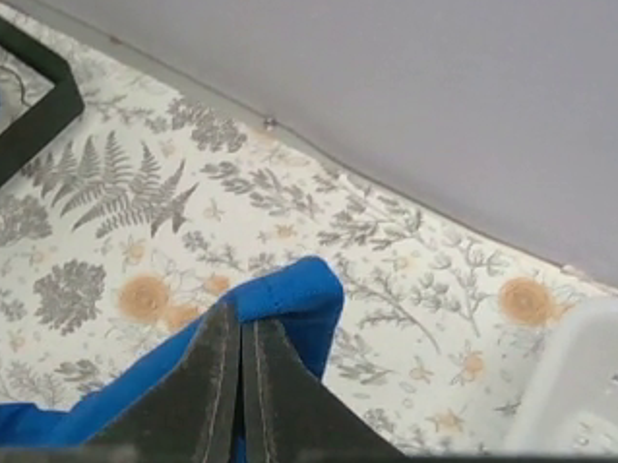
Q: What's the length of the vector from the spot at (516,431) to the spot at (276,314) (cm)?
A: Roughly 34.4 cm.
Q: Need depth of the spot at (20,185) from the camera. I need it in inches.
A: About 25.0 in from the camera.
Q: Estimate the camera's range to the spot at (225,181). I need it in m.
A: I'd say 0.638 m.
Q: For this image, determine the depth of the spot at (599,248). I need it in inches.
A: I'd estimate 22.7 in.
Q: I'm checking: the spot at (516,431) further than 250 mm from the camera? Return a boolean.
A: True
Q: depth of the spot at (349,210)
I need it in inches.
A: Around 24.6 in.
